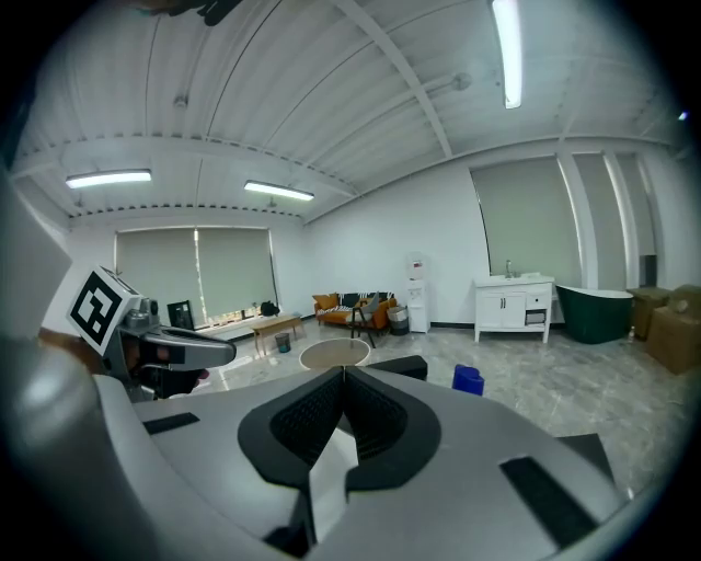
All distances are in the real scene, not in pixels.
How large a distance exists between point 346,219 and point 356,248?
0.683 meters

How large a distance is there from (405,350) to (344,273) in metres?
2.162

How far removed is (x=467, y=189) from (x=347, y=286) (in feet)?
9.400

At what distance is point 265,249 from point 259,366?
264.0cm

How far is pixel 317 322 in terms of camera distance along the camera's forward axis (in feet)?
12.544

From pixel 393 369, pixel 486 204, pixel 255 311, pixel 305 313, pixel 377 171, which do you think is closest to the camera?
pixel 393 369

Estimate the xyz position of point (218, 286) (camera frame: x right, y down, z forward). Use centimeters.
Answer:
(-263.5, 2.2, 288.8)

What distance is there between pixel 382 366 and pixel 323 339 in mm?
2689

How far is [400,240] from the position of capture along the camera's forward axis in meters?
2.762

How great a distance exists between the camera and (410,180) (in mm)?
2463

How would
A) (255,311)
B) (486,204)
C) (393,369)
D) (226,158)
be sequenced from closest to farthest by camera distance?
(393,369)
(226,158)
(486,204)
(255,311)

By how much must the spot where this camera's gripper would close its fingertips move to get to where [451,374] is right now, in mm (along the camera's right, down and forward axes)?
(1012, 803, 1224)

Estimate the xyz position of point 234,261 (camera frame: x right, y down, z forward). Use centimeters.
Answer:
(-240.0, -51.4, 312.1)

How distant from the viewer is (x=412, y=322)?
251.0cm

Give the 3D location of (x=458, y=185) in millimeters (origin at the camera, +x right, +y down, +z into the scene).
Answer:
(1679, -1512, 2011)

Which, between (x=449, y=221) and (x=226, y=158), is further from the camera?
(x=449, y=221)

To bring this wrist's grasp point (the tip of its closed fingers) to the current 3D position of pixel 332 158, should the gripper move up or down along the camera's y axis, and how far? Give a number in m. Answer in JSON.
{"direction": "up", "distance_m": 1.896}

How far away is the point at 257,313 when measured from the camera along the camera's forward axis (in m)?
3.465

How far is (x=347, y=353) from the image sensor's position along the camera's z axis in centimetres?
157.9

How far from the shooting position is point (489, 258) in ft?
6.415

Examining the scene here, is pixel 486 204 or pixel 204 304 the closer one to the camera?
pixel 486 204

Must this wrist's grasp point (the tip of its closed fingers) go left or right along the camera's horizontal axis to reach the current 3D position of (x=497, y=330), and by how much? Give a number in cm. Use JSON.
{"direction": "right", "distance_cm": 186.6}

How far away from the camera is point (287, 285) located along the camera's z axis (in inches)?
153.59

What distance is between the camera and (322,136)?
159.7 centimetres

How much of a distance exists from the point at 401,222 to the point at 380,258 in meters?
0.743

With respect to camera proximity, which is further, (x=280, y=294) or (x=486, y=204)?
(x=280, y=294)

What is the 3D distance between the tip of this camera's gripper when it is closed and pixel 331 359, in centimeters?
160.7
